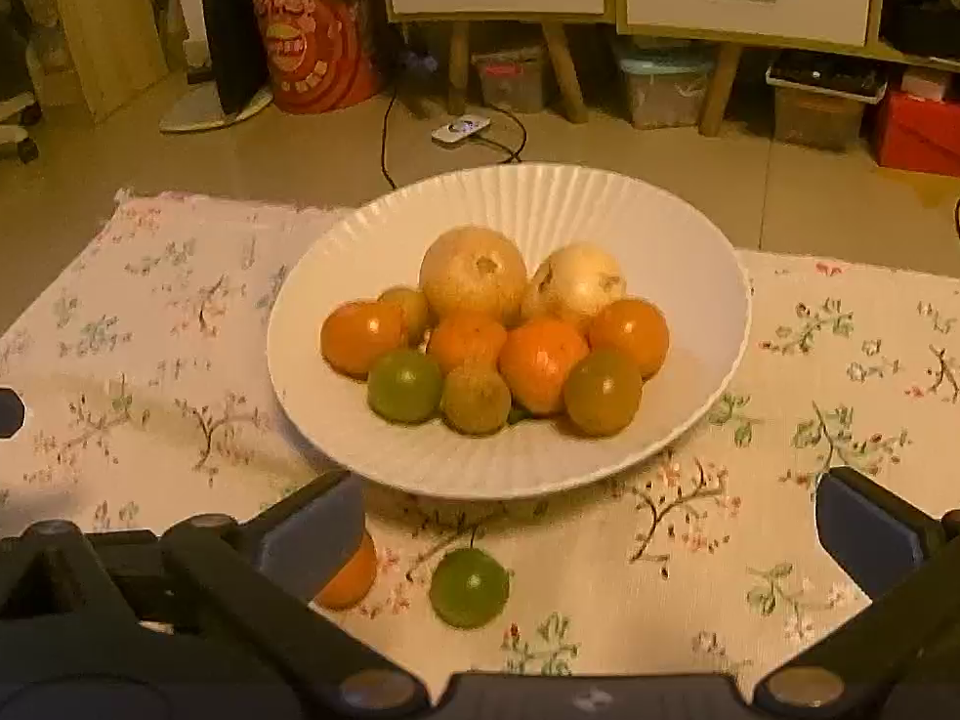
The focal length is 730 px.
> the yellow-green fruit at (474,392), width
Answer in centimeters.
Around 2.6 centimeters.
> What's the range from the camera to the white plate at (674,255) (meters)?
Around 0.343 meters.
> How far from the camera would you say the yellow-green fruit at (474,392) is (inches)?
Around 10.7 inches.
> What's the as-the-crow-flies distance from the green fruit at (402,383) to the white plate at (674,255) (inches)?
Around 5.6 inches.
